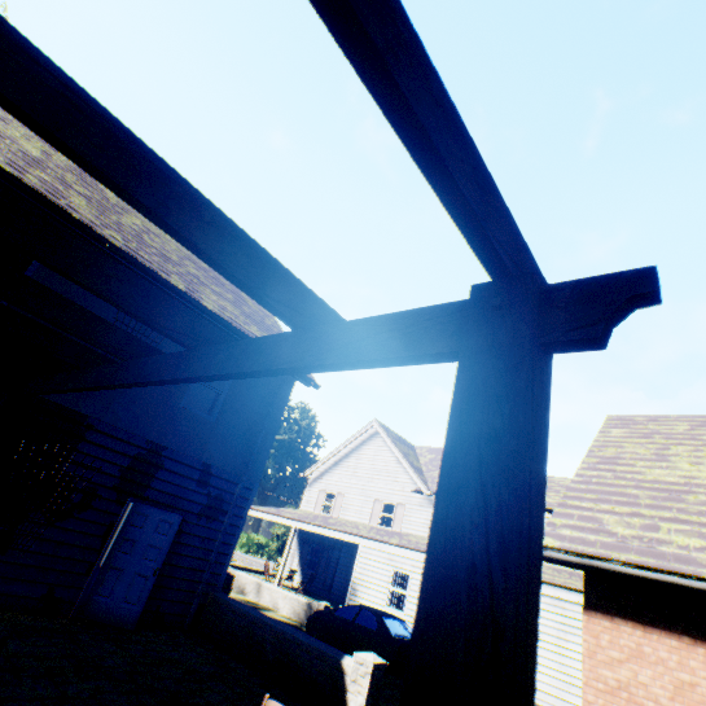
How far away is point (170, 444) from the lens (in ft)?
33.1

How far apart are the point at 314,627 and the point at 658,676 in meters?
12.8

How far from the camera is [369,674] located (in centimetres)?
726

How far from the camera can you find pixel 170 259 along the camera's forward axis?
11836 mm

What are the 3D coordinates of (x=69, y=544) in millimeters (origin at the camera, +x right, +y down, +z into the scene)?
(-5605, 3768, 8456)

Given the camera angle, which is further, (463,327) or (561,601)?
(561,601)

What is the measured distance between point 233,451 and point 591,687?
346 inches

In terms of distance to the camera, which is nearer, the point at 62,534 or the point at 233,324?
the point at 62,534

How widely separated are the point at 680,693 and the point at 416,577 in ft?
45.8

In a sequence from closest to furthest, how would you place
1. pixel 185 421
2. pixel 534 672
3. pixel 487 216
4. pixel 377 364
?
pixel 534 672 → pixel 487 216 → pixel 377 364 → pixel 185 421

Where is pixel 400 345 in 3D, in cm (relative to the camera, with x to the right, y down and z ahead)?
(14, -2, 118)

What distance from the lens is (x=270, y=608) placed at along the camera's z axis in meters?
19.5

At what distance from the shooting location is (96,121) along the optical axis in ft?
3.46

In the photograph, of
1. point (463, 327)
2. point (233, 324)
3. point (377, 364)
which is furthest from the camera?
point (233, 324)

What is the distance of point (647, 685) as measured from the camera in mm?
5251

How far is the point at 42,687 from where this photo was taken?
544 cm

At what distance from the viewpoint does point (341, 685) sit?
751 centimetres

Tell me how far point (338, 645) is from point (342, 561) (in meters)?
12.4

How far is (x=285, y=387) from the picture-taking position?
1290cm

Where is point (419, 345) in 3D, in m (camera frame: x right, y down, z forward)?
(0.18, -0.02, 1.14)

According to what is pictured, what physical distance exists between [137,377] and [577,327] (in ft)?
7.24

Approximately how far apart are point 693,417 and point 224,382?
14.4m

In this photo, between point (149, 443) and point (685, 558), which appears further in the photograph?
point (149, 443)
